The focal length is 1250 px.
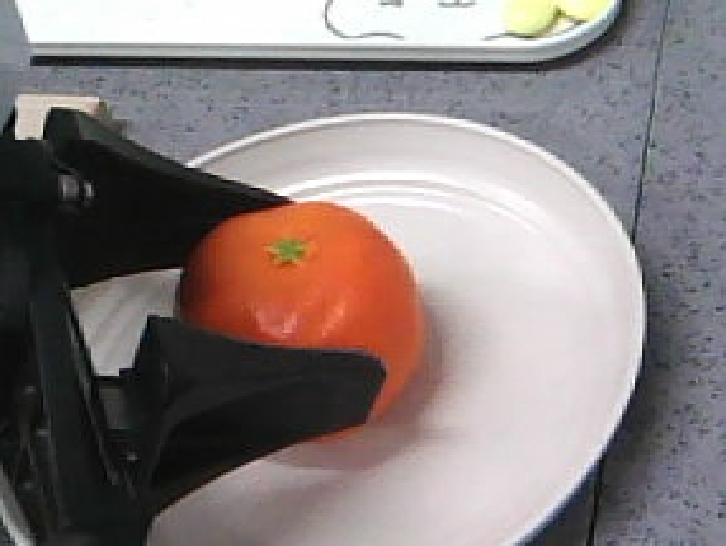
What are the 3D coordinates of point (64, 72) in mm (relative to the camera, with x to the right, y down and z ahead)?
(-126, -85, 546)

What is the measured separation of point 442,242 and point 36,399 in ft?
0.567

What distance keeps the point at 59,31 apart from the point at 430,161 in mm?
214

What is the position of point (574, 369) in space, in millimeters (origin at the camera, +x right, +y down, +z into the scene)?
(62, 28, 363)

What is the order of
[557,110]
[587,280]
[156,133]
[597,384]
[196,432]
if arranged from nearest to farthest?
1. [196,432]
2. [597,384]
3. [587,280]
4. [557,110]
5. [156,133]

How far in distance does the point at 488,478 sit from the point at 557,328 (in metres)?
0.055

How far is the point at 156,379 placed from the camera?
0.284 metres

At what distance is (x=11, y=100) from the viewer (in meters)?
0.271

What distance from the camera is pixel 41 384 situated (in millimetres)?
275

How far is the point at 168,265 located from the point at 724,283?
0.171 m

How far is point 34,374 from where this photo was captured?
283mm

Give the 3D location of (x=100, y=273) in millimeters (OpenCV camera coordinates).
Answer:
(-76, 0, 374)

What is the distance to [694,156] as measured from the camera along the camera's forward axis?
0.427m

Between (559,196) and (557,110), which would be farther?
(557,110)

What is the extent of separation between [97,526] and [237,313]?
8.0cm

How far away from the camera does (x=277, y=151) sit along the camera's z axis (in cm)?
44.3

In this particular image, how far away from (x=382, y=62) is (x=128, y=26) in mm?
123

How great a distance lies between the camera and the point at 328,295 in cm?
33.6

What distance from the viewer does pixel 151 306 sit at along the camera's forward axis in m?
0.423

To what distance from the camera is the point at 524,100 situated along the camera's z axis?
1.537 feet

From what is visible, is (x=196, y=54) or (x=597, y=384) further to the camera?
(x=196, y=54)

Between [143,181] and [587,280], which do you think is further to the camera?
[587,280]

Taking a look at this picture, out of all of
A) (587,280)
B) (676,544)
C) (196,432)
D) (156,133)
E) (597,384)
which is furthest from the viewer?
(156,133)
